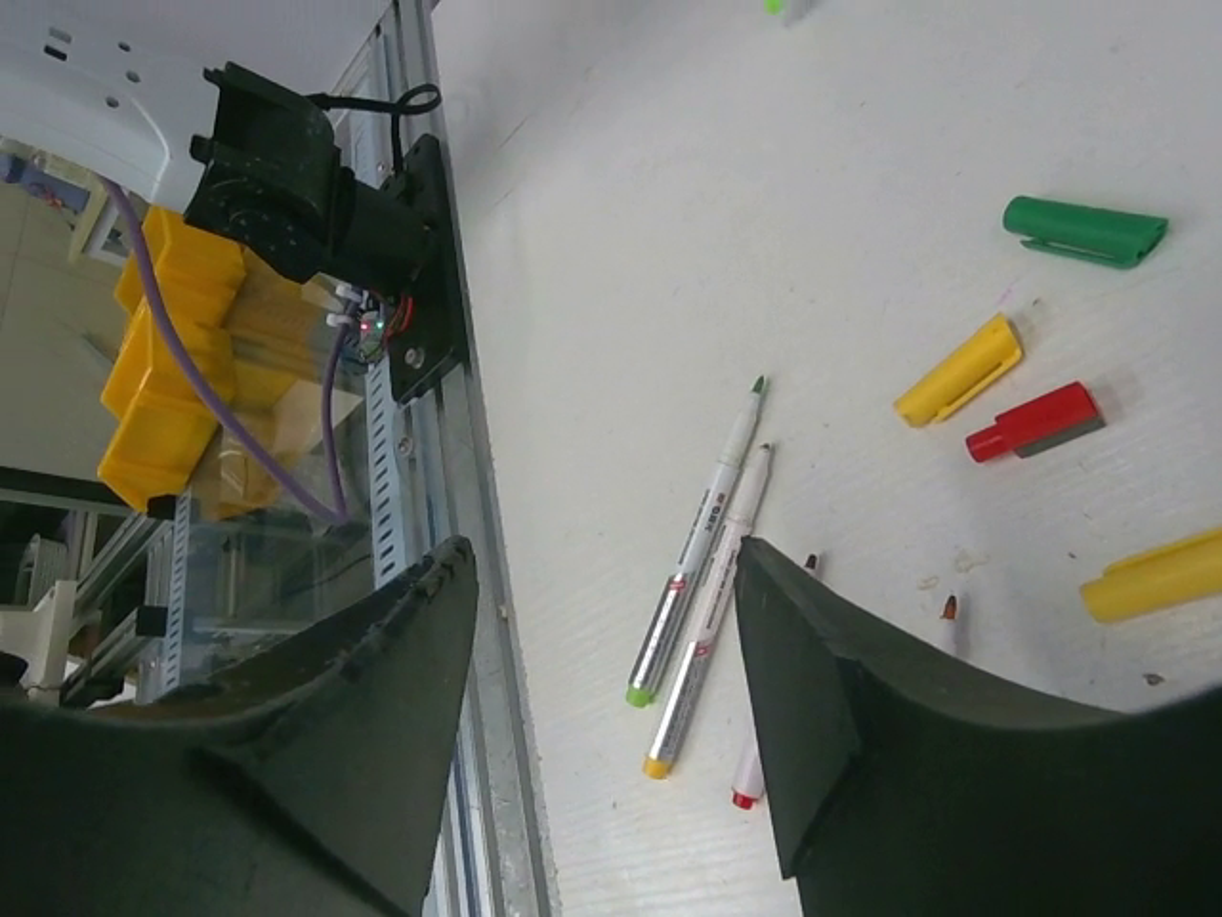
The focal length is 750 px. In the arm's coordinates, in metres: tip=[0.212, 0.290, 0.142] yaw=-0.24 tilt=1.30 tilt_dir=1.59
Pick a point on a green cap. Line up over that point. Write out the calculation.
Green cap: pixel (1104, 237)
Going straight down, the gripper lands at: (880, 610)
Gap right in the picture ≈ 0.082 m
Gap up in the picture ≈ 0.095 m
Picture right, in the arm's axes = (cos(yaw), sin(yaw)) = (cos(-0.24), sin(-0.24)) = (0.971, -0.238)
Picture up, in the arm's axes = (-sin(yaw), cos(yaw)) = (0.238, 0.971)
Move = gap right × picture right + gap up × picture up = 0.082 × (0.971, -0.238) + 0.095 × (0.238, 0.971) = (0.102, 0.073) m
Target = tip + move = (0.212, 0.290) + (0.102, 0.073) = (0.314, 0.363) m
Length of the move = √(0.102² + 0.073²) = 0.125 m
Already lined up (within 0.02 m)? 0.125 ≥ 0.02, so no
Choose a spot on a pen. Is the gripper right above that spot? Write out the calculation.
Pen: pixel (673, 606)
Going straight down, the gripper lands at: (880, 610)
Gap right in the picture ≈ -0.079 m
Gap up in the picture ≈ 0.007 m
Picture right, in the arm's axes = (cos(yaw), sin(yaw)) = (cos(-0.24), sin(-0.24)) = (0.971, -0.238)
Picture up, in the arm's axes = (-sin(yaw), cos(yaw)) = (0.238, 0.971)
Move = gap right × picture right + gap up × picture up = -0.079 × (0.971, -0.238) + 0.007 × (0.238, 0.971) = (-0.075, 0.026) m
Target = tip + move = (0.212, 0.290) + (-0.075, 0.026) = (0.137, 0.316) m
Length of the move = √((-0.075)² + 0.026²) = 0.079 m
Lined up (within 0.02 m)? 0.079 ≥ 0.02, so no
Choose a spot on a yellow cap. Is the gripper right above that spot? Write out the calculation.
Yellow cap: pixel (990, 352)
Going straight down, the gripper lands at: (880, 610)
Gap right in the picture ≈ 0.047 m
Gap up in the picture ≈ 0.071 m
Picture right, in the arm's axes = (cos(yaw), sin(yaw)) = (cos(-0.24), sin(-0.24)) = (0.971, -0.238)
Picture up, in the arm's axes = (-sin(yaw), cos(yaw)) = (0.238, 0.971)
Move = gap right × picture right + gap up × picture up = 0.047 × (0.971, -0.238) + 0.071 × (0.238, 0.971) = (0.063, 0.058) m
Target = tip + move = (0.212, 0.290) + (0.063, 0.058) = (0.275, 0.348) m
Length of the move = √(0.063² + 0.058²) = 0.086 m
Lined up (within 0.02 m)? 0.086 ≥ 0.02, so no
